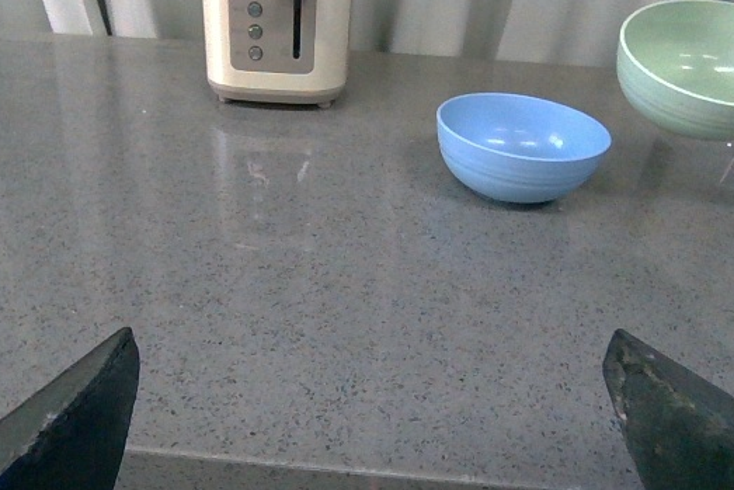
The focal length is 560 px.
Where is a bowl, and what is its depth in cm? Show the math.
Pixel: (515, 163)
Endpoints: (438, 139), (599, 159)
Size in the image = √((599 − 438)² + (159 − 139)²) = 162 px
True size ≈ 11.4 cm
Depth = focal length × true size ÷ size in the image = 560 × 11.4 ÷ 162 = 39.4 cm
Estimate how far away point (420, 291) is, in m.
0.344
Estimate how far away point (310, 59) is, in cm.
55.0
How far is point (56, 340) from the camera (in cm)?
29.8
